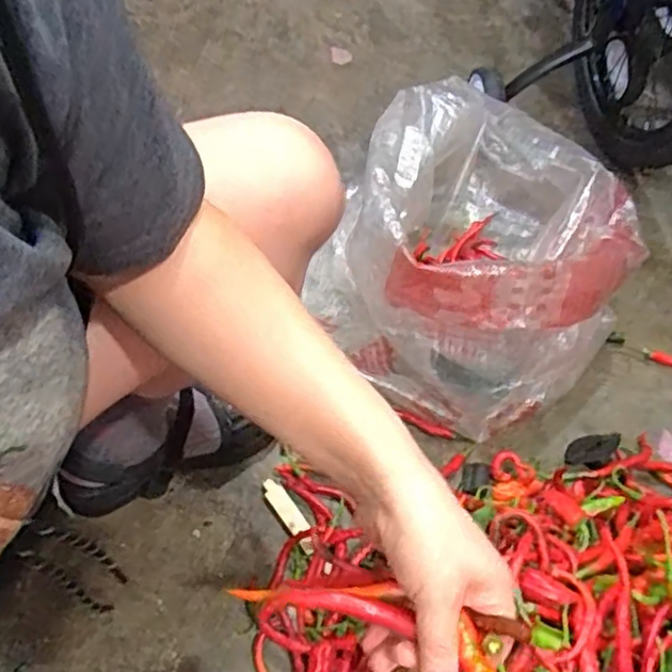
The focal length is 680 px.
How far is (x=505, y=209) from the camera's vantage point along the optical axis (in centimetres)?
93.0

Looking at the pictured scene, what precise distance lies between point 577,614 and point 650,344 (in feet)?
1.421

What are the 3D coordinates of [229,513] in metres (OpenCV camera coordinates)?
(-0.115, 0.192, 0.734)

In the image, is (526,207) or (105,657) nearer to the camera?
(105,657)

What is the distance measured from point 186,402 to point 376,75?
67.2 centimetres

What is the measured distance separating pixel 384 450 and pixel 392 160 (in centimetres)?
44.6

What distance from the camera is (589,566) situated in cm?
59.3

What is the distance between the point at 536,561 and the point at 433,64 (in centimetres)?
83.5

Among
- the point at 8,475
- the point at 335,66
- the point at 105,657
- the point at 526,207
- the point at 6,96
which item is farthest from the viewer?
the point at 335,66

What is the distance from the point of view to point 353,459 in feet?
1.189

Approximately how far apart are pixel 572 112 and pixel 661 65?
17.4 cm

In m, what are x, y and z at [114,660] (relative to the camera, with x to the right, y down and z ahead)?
(-0.214, 0.314, 0.656)

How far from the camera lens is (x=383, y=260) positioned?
2.181ft

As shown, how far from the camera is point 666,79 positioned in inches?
42.84

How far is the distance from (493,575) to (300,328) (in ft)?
0.549

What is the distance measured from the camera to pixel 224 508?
0.737 metres

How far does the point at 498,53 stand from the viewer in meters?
1.162

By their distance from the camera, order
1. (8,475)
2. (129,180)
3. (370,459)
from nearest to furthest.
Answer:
1. (8,475)
2. (129,180)
3. (370,459)

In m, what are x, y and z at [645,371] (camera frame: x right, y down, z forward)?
(0.382, 0.044, 0.836)

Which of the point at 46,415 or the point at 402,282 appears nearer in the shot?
the point at 46,415

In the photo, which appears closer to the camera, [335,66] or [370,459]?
[370,459]

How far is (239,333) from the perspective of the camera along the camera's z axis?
35.7 cm

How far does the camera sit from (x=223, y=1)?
1175mm
